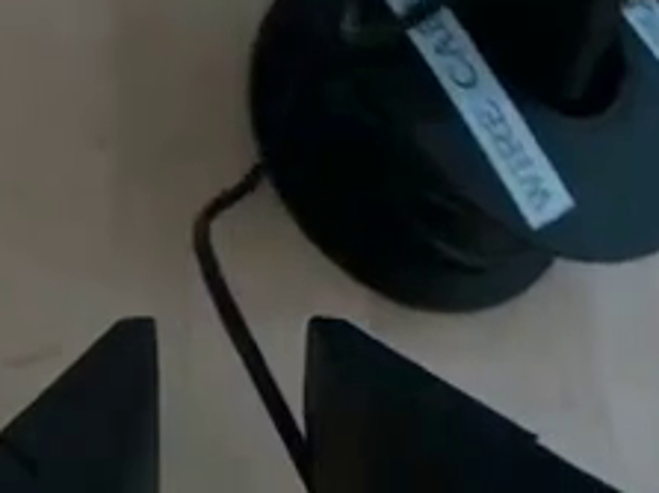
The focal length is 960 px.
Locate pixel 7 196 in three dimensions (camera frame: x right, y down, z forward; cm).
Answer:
(-4.5, -0.7, 12.9)

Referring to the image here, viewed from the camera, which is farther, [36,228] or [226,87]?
[226,87]

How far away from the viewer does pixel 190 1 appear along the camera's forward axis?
0.155 metres

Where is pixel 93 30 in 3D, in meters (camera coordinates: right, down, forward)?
(-0.037, -0.033, 0.144)

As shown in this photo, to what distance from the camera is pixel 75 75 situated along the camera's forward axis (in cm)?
14.0

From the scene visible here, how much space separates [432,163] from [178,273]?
0.039 m

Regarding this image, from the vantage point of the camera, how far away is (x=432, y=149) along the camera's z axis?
0.133m

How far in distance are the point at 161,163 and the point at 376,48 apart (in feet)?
0.119

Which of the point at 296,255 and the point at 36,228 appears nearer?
the point at 36,228

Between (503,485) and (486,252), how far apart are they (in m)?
0.090

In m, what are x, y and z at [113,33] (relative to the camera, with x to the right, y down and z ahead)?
(-0.034, -0.033, 0.146)

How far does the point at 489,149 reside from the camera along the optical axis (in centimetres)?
13.6

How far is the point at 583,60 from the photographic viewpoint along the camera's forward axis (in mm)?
138

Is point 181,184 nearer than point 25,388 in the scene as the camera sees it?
No

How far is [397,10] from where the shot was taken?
13.4cm

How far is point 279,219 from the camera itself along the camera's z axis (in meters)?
0.153

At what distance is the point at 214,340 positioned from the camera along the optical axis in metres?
0.140

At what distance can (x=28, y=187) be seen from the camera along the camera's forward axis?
131 millimetres

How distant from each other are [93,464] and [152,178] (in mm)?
79

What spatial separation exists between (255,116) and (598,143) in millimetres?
51
